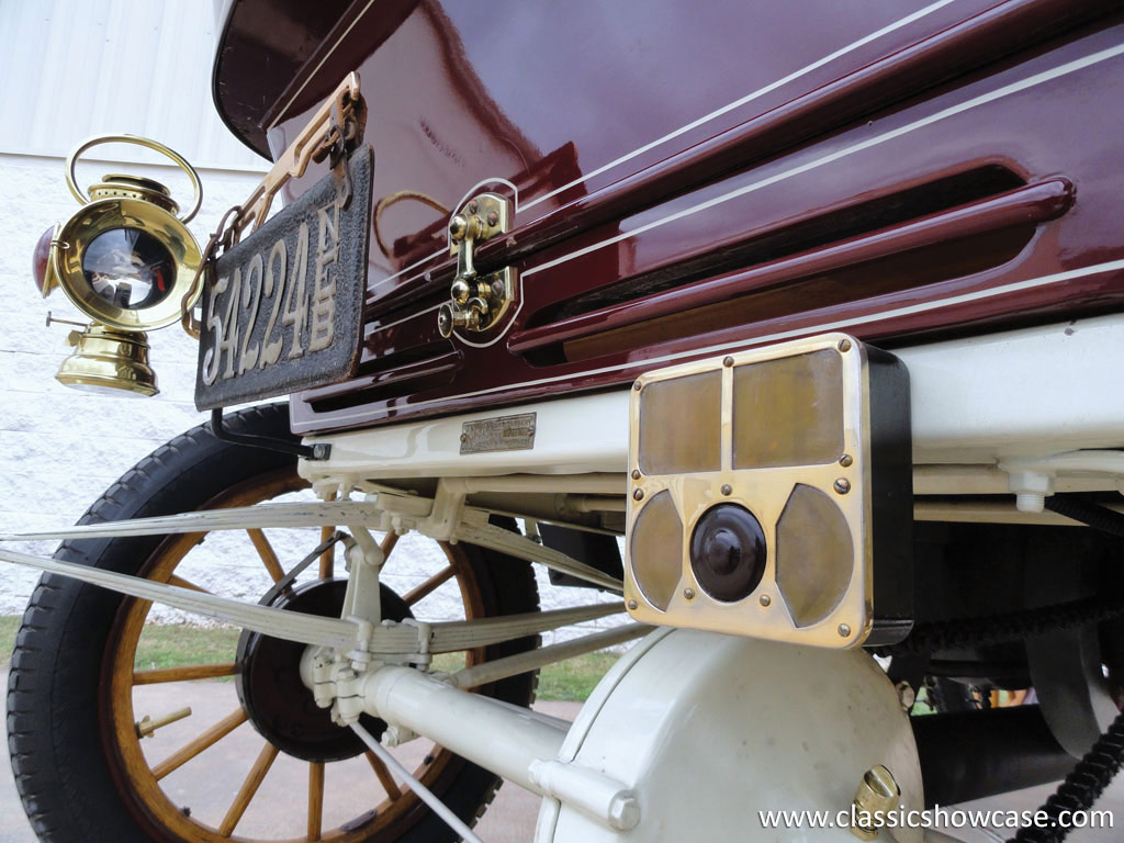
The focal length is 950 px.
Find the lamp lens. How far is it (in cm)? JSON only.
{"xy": [128, 268], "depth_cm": 96.7}
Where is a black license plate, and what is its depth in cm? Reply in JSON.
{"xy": [288, 299], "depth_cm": 79.5}
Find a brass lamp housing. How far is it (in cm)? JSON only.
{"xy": [774, 496], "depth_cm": 45.6}
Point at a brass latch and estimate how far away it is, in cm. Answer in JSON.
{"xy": [467, 282], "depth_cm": 70.7}
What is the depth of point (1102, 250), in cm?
42.3
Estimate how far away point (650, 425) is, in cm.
51.0
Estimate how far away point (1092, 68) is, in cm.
42.9
